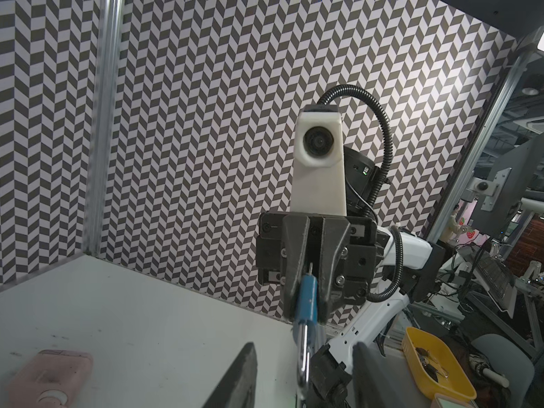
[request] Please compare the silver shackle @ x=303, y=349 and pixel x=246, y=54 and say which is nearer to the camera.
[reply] the silver shackle @ x=303, y=349
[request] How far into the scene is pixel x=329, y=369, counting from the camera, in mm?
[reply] around 423 millimetres
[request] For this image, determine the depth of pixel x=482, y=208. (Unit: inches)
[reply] around 23.4 inches
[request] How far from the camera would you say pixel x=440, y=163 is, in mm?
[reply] around 611 millimetres
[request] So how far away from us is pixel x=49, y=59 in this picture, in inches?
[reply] around 22.9 inches
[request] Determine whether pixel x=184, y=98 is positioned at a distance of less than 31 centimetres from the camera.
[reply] no
